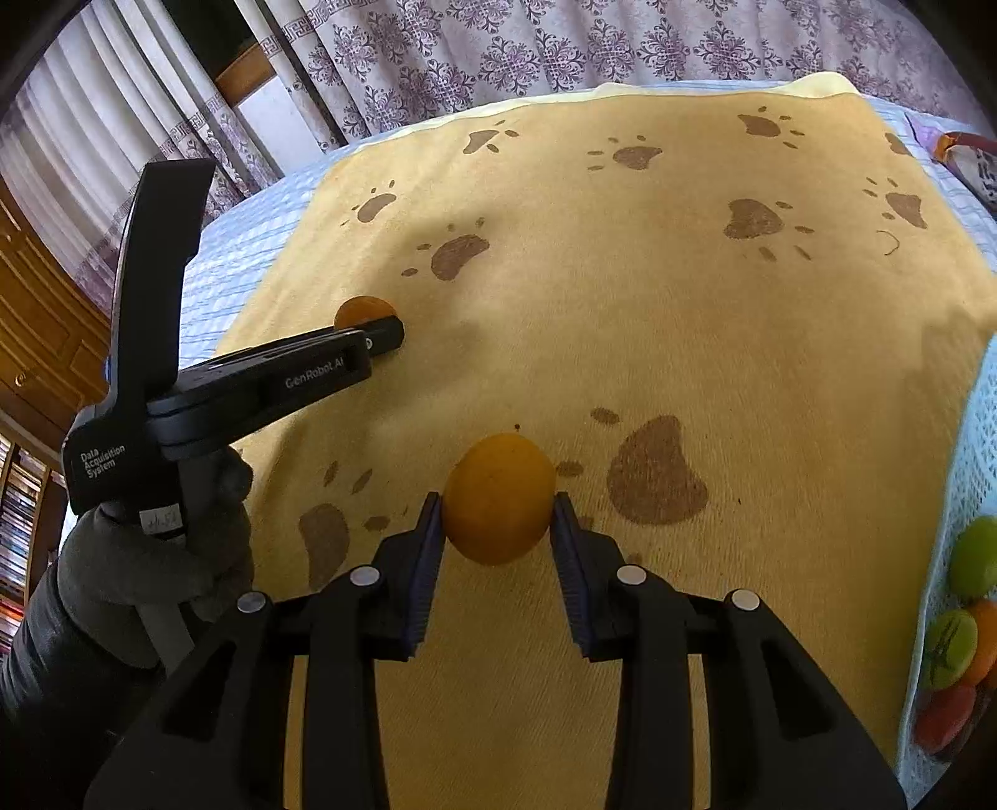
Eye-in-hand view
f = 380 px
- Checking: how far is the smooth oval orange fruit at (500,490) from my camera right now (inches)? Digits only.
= 4.3
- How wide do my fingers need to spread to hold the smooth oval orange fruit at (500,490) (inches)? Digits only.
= 1.4
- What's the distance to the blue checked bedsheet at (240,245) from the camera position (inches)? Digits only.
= 17.3
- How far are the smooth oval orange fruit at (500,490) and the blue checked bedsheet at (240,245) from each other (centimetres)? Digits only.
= 56.6
